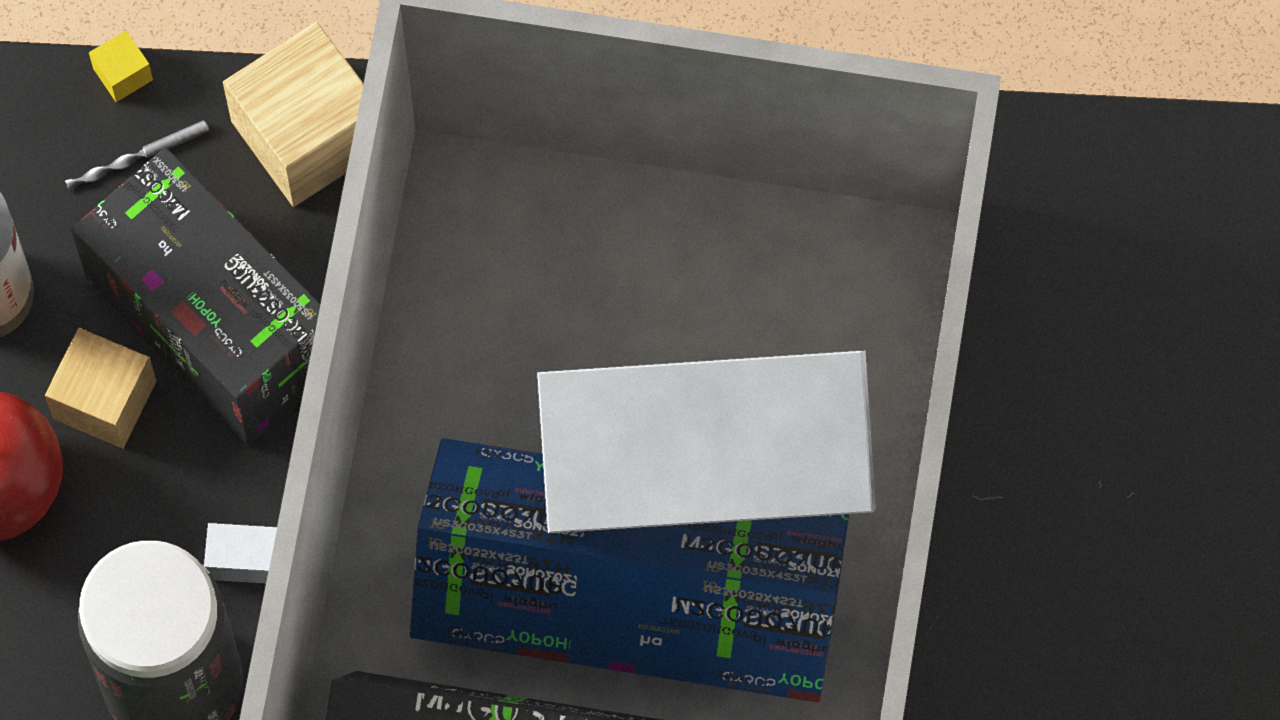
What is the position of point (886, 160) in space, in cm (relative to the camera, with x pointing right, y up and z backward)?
(12.3, 9.9, -259.5)

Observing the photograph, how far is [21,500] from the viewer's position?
8.356ft

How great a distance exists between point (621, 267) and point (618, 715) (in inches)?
9.68

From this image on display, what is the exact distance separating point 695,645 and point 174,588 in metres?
0.26

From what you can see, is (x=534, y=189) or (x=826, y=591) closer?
(x=826, y=591)

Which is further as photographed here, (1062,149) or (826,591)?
(1062,149)

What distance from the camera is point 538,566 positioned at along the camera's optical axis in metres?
2.50

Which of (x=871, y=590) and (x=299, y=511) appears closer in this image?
(x=299, y=511)

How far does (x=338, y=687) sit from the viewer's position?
2.46m

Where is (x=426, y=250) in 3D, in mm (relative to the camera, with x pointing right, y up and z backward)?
(-108, 55, -2642)

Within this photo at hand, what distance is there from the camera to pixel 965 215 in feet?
8.10

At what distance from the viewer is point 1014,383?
262.2cm

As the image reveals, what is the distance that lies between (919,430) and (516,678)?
0.24 metres

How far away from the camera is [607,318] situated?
2.63 meters

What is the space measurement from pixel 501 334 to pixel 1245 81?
3.839 feet

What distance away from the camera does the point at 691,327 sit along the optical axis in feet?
8.62

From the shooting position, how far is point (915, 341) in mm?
2626
